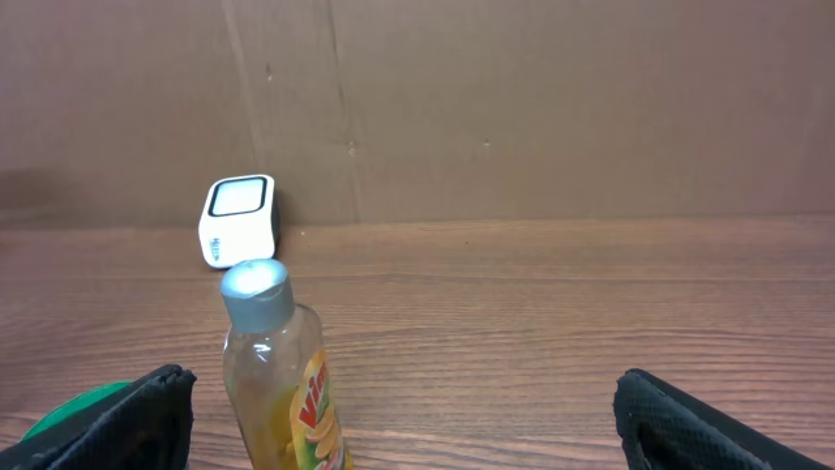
What is the Euclidean distance from the gripper fingertips to the bottle, in inches? Answer: 5.1 in
